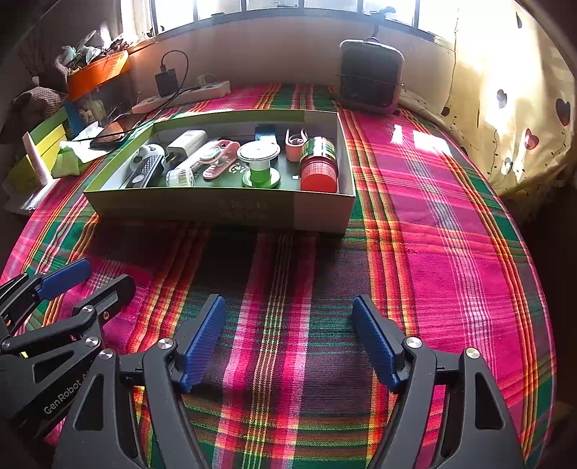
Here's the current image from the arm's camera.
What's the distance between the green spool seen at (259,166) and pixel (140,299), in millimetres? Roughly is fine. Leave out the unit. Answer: 132
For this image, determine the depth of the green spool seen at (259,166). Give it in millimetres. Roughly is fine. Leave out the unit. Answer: 167
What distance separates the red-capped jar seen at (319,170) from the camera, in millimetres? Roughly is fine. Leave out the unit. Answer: 152
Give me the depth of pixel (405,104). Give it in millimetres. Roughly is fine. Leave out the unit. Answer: 371
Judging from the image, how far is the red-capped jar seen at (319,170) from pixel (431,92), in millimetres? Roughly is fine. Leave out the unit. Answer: 529
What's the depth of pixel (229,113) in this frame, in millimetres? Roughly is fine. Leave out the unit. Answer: 224
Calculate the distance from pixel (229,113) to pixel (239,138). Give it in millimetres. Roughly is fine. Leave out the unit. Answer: 35
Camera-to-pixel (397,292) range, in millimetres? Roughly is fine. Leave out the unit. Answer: 126
